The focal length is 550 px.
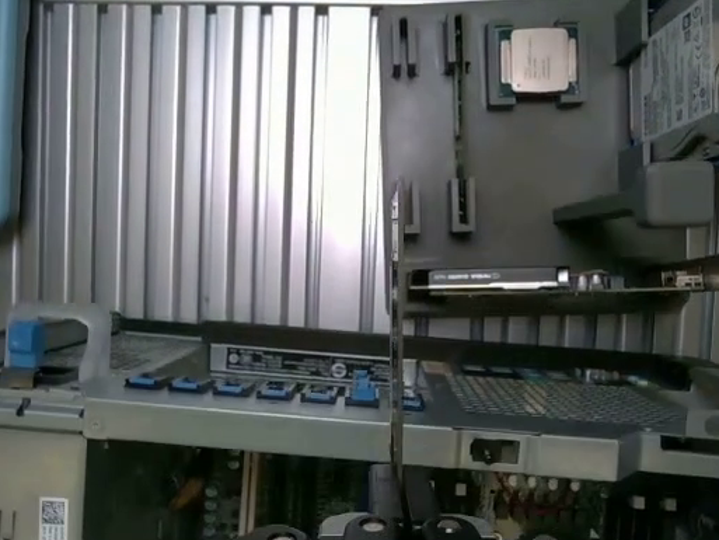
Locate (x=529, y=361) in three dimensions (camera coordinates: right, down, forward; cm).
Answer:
(11.5, 6.2, 37.5)

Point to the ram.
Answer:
(397, 352)

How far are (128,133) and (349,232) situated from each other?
6.92 inches

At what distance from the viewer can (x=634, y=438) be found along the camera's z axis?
232 mm

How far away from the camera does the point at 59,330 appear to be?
0.977 feet

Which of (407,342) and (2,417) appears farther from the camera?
(407,342)

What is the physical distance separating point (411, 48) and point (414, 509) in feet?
1.075

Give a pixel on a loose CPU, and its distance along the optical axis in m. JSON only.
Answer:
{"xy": [534, 62], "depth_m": 0.364}

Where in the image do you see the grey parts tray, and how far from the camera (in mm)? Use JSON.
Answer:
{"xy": [524, 156], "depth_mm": 378}

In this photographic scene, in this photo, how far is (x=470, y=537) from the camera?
10.2 centimetres

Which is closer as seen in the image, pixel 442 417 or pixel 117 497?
pixel 442 417

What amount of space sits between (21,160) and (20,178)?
1.3 cm

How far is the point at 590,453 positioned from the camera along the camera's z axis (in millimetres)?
221

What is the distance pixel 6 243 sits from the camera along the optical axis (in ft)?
1.310

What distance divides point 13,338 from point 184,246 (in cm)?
16.7

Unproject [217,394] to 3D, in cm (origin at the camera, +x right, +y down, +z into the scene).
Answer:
(-6.4, 5.6, 24.8)

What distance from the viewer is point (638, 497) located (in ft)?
1.168

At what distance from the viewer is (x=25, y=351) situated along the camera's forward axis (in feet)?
0.781

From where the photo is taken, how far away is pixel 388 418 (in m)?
0.231

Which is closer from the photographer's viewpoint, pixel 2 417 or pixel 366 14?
pixel 2 417
